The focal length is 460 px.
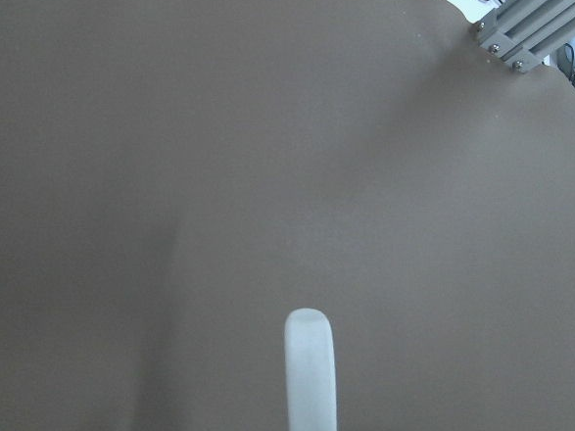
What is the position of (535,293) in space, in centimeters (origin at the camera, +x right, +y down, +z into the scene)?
(20.6, 6.5, 38.0)

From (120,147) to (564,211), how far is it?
40.6 cm

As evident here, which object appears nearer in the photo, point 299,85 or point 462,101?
point 299,85

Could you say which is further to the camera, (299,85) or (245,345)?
(299,85)

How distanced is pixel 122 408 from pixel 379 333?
0.525ft

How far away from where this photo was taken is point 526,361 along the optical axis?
0.35m

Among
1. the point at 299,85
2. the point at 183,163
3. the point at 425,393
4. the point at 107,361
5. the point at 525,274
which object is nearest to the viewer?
the point at 107,361

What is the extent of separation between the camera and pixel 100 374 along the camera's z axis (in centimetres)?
21.2

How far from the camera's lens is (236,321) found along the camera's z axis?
25.1 centimetres

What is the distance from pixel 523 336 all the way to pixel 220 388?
249 millimetres

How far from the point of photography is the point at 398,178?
349 millimetres

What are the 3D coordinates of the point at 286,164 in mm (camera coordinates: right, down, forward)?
(-1, -34, 305)

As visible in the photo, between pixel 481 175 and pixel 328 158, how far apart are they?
15.8 cm

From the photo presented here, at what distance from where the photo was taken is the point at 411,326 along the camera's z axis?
307 millimetres

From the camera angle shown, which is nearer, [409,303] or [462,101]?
[409,303]

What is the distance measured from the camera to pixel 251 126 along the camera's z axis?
0.30 meters

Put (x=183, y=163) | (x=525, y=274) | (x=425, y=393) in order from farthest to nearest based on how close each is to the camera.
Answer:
(x=525, y=274) → (x=425, y=393) → (x=183, y=163)

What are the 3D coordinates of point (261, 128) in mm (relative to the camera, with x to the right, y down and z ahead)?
(-18, -58, 304)

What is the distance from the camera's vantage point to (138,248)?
24.0cm

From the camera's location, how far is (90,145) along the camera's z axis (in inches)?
9.75

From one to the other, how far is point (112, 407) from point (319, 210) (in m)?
0.17

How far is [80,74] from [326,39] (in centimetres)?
19.2

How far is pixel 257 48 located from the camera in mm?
327
